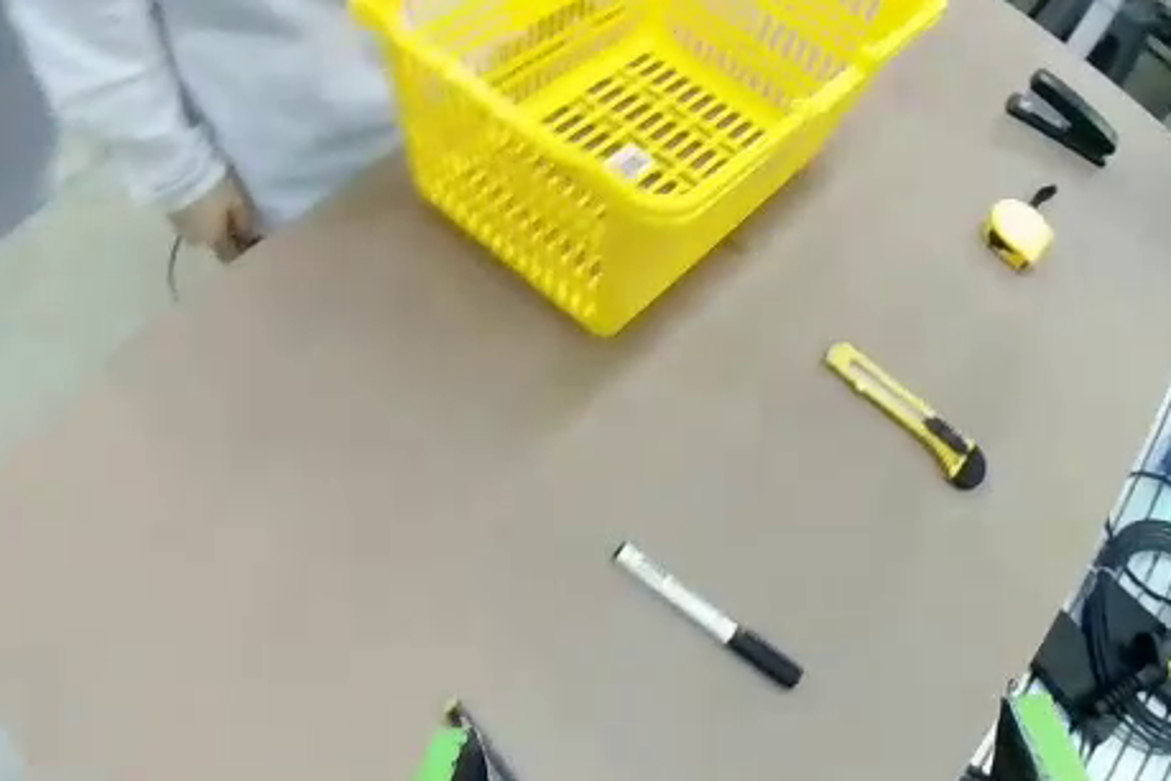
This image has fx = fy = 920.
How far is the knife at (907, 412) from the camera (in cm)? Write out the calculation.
Real span ≈ 14.5 cm
Opposite edges: (835, 344), (980, 481)
Apparent span = sqrt((980 - 835)^2 + (481 - 344)^2) = 199 px
Depth = focal length * real span / apparent span = 920 * 14.5 / 199 = 67.0 cm
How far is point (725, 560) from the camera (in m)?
0.580
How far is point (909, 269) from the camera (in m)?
0.723
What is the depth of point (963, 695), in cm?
57.6
